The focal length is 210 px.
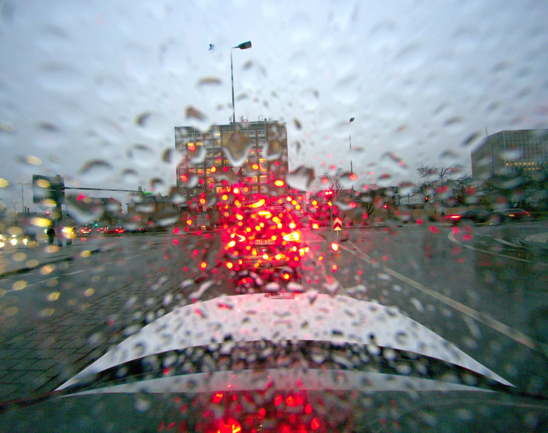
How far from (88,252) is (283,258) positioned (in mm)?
12805

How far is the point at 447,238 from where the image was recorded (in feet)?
37.5

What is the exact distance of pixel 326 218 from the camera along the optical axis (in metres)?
12.6

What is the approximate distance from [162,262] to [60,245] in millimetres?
18348

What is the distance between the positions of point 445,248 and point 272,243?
8.16 metres

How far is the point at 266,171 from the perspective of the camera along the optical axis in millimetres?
12954

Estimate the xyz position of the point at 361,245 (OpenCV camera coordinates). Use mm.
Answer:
(4848, 1755, 11894)

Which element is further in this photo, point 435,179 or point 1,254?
point 435,179

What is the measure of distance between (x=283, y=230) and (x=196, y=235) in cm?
2630

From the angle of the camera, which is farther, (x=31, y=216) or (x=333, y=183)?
(x=31, y=216)

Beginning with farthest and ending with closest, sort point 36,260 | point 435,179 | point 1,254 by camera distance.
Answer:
point 435,179 > point 1,254 > point 36,260

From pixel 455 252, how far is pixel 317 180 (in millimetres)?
9698

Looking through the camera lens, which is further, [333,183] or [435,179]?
[435,179]

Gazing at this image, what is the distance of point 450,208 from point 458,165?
52.1ft

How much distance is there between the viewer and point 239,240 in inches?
196

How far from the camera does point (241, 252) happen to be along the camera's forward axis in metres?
4.77

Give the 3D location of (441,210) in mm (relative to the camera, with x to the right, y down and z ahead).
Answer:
(43383, -1382, 54309)

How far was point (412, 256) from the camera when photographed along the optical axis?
7.11 meters

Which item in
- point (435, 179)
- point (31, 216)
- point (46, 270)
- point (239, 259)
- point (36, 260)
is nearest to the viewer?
point (239, 259)

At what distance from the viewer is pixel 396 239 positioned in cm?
1152

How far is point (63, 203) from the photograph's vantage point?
1852 cm

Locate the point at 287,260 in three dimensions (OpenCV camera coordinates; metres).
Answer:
(0.23, 1.06, 4.87)

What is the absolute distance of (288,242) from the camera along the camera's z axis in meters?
4.83
